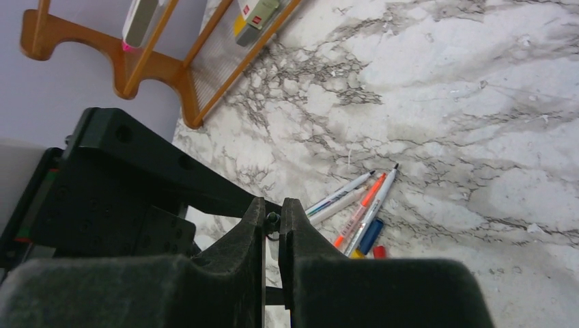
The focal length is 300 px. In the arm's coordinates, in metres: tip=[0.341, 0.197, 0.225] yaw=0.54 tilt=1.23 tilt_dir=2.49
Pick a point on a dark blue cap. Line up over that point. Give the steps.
Dark blue cap: at (373, 232)
Where the gripper would land: (433, 211)
Offset right in the image ≈ -0.064 m
Offset up in the image ≈ -0.021 m
Image right, in the arm's axes = (cos(yaw), sin(yaw)) = (cos(0.54), sin(0.54)) = (0.858, 0.514)
Image up, in the arm's axes = (-sin(yaw), cos(yaw)) = (-0.514, 0.858)
Move = offset right * image right + offset up * image up = -0.064 * (0.858, 0.514) + (-0.021) * (-0.514, 0.858) = (-0.044, -0.051) m
New position = tip + move = (0.341, 0.197) + (-0.044, -0.051) = (0.297, 0.146) m
Length of the move = sqrt((-0.044)^2 + (-0.051)^2) = 0.067 m
Lined up already (within 0.02 m)? 0.067 >= 0.02, so no
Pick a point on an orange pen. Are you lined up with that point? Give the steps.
Orange pen: at (364, 203)
Where the gripper would land: (433, 211)
Offset right in the image ≈ -0.073 m
Offset up in the image ≈ 0.012 m
Image right, in the arm's axes = (cos(yaw), sin(yaw)) = (cos(0.54), sin(0.54)) = (0.858, 0.514)
Image up, in the arm's axes = (-sin(yaw), cos(yaw)) = (-0.514, 0.858)
Move = offset right * image right + offset up * image up = -0.073 * (0.858, 0.514) + 0.012 * (-0.514, 0.858) = (-0.069, -0.027) m
New position = tip + move = (0.341, 0.197) + (-0.069, -0.027) = (0.272, 0.170) m
Length of the move = sqrt((-0.069)^2 + (-0.027)^2) = 0.074 m
Lined up (within 0.02 m)? 0.074 >= 0.02, so no
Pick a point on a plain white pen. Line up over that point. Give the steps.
Plain white pen: at (380, 195)
Where the gripper would land: (433, 211)
Offset right in the image ≈ -0.052 m
Offset up in the image ≈ 0.020 m
Image right, in the arm's axes = (cos(yaw), sin(yaw)) = (cos(0.54), sin(0.54)) = (0.858, 0.514)
Image up, in the arm's axes = (-sin(yaw), cos(yaw)) = (-0.514, 0.858)
Move = offset right * image right + offset up * image up = -0.052 * (0.858, 0.514) + 0.020 * (-0.514, 0.858) = (-0.055, -0.010) m
New position = tip + move = (0.341, 0.197) + (-0.055, -0.010) = (0.286, 0.187) m
Length of the move = sqrt((-0.055)^2 + (-0.010)^2) = 0.056 m
Lined up already (within 0.02 m)? 0.056 >= 0.02, so no
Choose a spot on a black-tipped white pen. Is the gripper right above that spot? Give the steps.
Black-tipped white pen: at (352, 184)
Where the gripper would land: (433, 211)
Offset right in the image ≈ -0.087 m
Offset up in the image ≈ 0.035 m
Image right, in the arm's axes = (cos(yaw), sin(yaw)) = (cos(0.54), sin(0.54)) = (0.858, 0.514)
Image up, in the arm's axes = (-sin(yaw), cos(yaw)) = (-0.514, 0.858)
Move = offset right * image right + offset up * image up = -0.087 * (0.858, 0.514) + 0.035 * (-0.514, 0.858) = (-0.093, -0.015) m
New position = tip + move = (0.341, 0.197) + (-0.093, -0.015) = (0.248, 0.182) m
Length of the move = sqrt((-0.093)^2 + (-0.015)^2) = 0.094 m
Lined up (within 0.02 m)? 0.094 >= 0.02, so no
